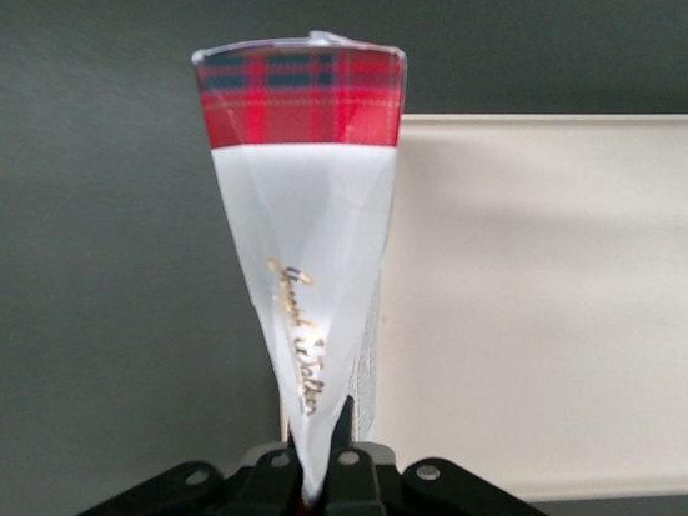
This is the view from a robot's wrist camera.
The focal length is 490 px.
Of point column 312, row 259 and point column 65, row 90, the one in front from the camera's view is point column 312, row 259.
The depth of the red cookie box at pixel column 301, row 206 is 111 millimeters.
The tray at pixel column 555, row 306 lies at roughly 313 millimeters from the camera.
A straight line from the tray at pixel column 555, row 306 to the red cookie box at pixel column 301, row 206 would be 254 millimeters long.
Relative to the camera, point column 433, row 295 sits at a depth of 310 millimeters.
The scene depth at point column 663, row 322 is 317 millimeters.
A string stretched from point column 622, row 43 to point column 433, row 295 would measure 187 millimeters.
Point column 307, row 471 sits 113 millimeters from the camera.
